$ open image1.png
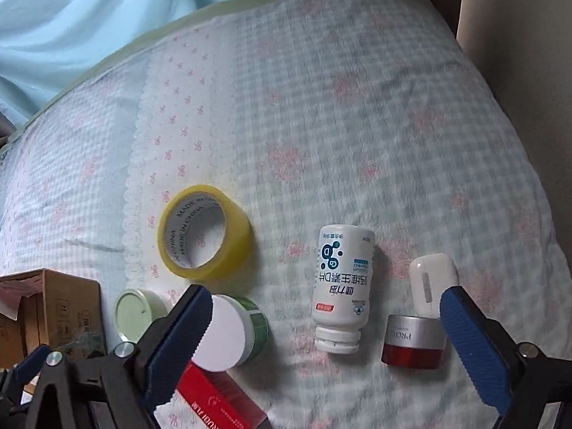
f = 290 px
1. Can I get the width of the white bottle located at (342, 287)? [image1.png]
~4.6 cm
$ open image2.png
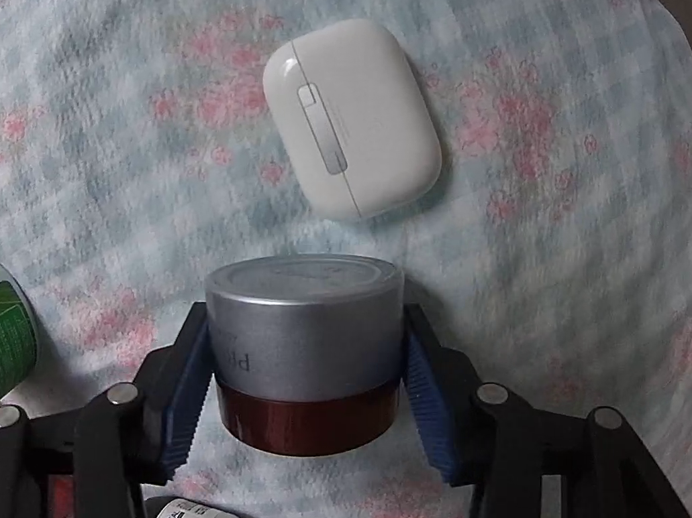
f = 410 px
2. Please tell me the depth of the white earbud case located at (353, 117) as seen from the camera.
~11.0 cm
